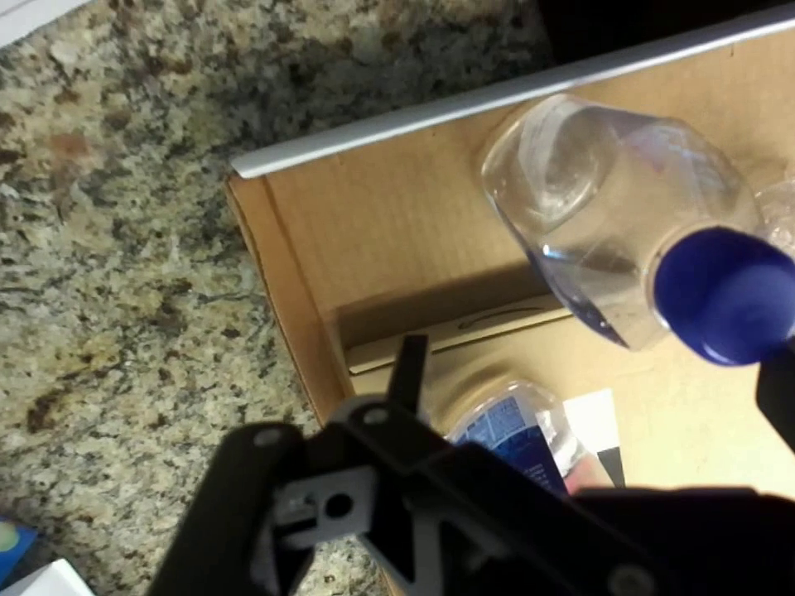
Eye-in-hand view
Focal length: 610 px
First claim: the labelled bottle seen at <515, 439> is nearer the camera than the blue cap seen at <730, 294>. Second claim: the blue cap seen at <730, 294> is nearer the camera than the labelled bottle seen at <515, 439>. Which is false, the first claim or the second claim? the first claim
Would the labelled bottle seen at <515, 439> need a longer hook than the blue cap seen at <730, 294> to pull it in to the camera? yes
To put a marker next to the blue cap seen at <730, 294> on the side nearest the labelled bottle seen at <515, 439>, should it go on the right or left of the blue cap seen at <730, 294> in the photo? left
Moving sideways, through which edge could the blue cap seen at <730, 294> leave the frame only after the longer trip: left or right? left
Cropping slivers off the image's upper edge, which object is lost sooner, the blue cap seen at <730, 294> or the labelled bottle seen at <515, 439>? the blue cap
